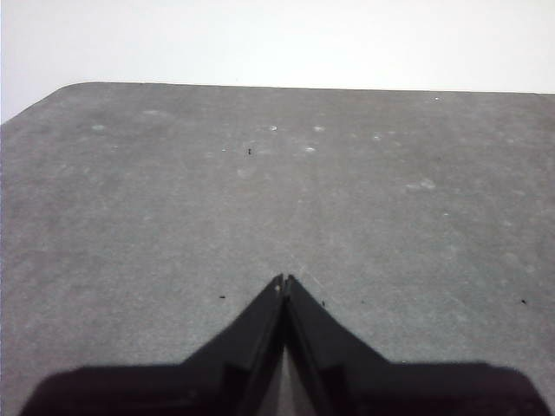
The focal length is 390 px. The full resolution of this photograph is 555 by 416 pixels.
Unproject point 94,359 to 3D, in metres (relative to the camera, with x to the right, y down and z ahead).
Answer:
(-0.113, 0.090, 0.237)

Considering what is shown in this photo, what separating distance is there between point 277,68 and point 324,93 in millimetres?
94

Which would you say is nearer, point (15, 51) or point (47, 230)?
point (47, 230)

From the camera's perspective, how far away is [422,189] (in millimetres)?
418

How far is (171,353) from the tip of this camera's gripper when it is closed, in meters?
0.143

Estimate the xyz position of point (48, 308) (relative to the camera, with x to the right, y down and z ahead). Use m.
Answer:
(-0.160, 0.068, 0.269)

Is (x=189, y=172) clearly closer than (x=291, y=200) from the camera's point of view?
No

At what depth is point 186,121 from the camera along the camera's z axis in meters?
0.560

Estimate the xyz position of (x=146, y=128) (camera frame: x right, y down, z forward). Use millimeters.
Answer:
(-185, -109, 534)

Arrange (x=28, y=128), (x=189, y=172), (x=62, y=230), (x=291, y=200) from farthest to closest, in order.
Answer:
(x=28, y=128) → (x=189, y=172) → (x=291, y=200) → (x=62, y=230)

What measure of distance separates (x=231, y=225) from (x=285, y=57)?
0.438 m

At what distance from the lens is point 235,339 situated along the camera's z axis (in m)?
0.088

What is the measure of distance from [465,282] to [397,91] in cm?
49.4

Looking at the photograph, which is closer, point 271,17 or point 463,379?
point 463,379

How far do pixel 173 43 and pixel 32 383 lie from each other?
592 mm

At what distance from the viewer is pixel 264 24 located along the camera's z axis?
2.160 feet

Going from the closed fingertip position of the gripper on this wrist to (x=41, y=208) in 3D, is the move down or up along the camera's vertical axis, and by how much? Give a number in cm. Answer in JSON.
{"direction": "up", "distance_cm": 2.7}

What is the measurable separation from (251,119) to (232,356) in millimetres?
523

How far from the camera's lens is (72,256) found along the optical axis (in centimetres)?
31.3

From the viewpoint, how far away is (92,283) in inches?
11.40

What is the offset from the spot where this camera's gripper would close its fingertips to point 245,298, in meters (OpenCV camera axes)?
(-0.027, 0.037, 0.149)

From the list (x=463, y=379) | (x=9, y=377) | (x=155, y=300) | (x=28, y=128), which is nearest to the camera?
(x=463, y=379)

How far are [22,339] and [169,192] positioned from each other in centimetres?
18.7

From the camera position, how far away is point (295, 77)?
2.317 ft

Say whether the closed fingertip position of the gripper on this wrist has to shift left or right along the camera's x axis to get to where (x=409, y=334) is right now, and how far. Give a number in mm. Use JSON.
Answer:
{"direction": "right", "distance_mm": 82}

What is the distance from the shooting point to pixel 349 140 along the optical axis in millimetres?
520

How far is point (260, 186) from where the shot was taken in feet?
1.358
